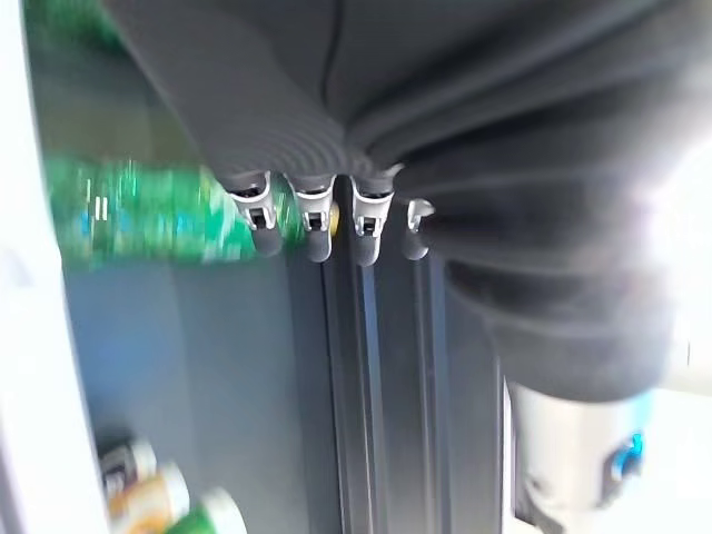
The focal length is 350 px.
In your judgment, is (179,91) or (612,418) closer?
(179,91)

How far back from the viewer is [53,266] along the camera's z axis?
0.11 meters

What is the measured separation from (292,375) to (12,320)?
42.0 centimetres

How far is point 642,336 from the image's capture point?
0.06 meters

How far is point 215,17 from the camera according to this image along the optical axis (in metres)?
0.05

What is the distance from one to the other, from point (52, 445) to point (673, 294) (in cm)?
17.6

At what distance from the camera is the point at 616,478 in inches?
5.85

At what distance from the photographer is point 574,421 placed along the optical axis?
9.8cm

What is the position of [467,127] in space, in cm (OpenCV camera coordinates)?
(1.6, -2.5, 5.5)

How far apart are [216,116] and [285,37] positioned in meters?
0.03

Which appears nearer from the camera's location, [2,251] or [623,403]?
[623,403]

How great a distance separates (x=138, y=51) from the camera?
5.6cm

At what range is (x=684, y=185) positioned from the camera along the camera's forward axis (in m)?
0.05

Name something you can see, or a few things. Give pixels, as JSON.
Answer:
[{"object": "green bottle", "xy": [146, 213]}]

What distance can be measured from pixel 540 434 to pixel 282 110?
0.11 metres

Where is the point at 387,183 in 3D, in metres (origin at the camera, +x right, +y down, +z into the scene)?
(0.009, -0.039, 0.132)

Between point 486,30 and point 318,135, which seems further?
point 318,135

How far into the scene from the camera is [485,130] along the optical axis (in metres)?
0.05
